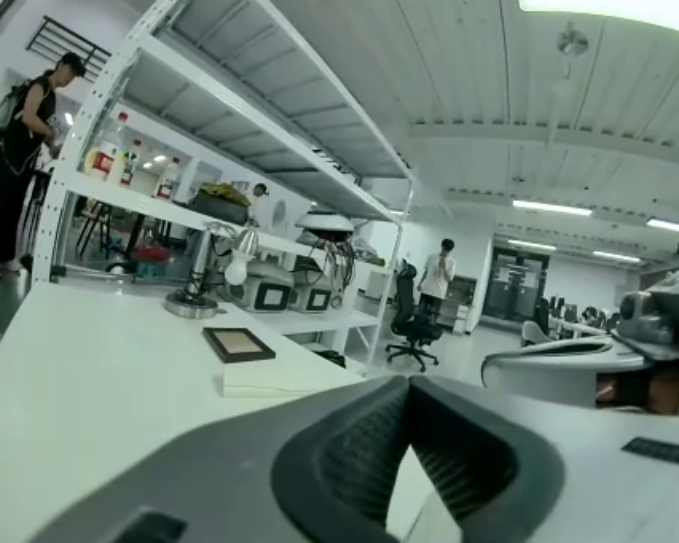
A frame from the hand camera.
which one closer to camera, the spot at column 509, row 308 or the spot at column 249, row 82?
the spot at column 249, row 82
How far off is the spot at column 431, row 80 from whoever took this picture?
approximately 1.78 m
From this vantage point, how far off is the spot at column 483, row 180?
approximately 3.31 m
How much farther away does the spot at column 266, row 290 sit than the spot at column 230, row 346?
approximately 0.77 m
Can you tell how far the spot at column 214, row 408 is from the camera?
approximately 0.31 m
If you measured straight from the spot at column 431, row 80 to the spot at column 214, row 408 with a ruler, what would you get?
approximately 2.69 m
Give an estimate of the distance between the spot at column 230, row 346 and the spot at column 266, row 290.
approximately 0.78 m
